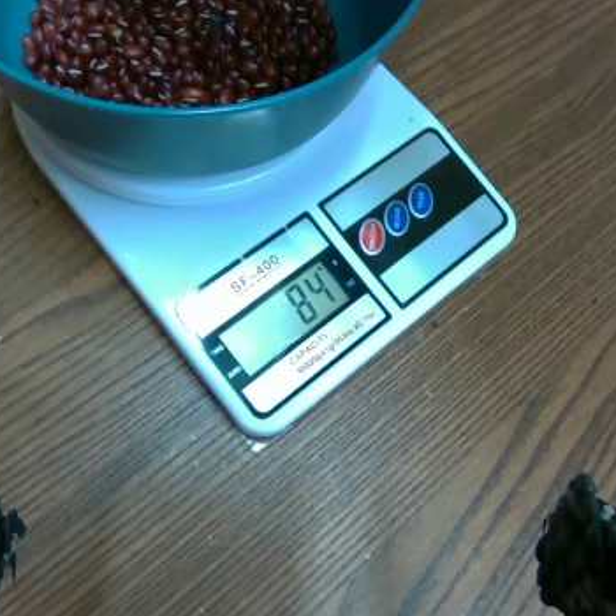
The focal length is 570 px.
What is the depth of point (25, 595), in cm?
20.0
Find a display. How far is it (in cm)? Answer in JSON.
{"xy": [303, 303], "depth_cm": 22.6}
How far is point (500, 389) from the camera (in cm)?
24.1
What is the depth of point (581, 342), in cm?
25.1
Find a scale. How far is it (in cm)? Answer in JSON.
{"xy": [287, 259], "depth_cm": 22.9}
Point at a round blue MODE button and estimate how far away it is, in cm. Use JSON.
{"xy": [419, 192], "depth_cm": 24.6}
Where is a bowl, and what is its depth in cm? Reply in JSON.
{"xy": [212, 139], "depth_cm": 16.9}
